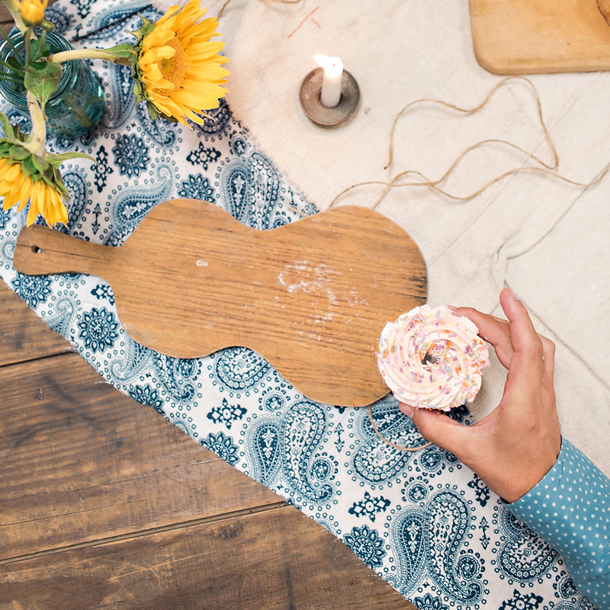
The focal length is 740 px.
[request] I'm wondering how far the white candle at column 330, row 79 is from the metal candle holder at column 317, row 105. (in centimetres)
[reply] Approximately 4.3 cm
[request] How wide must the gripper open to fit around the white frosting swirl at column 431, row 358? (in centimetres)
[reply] Approximately 7.5 cm
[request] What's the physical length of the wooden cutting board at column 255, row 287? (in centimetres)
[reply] Approximately 33.5 cm
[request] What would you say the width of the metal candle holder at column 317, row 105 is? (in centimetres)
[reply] Approximately 5.0 cm
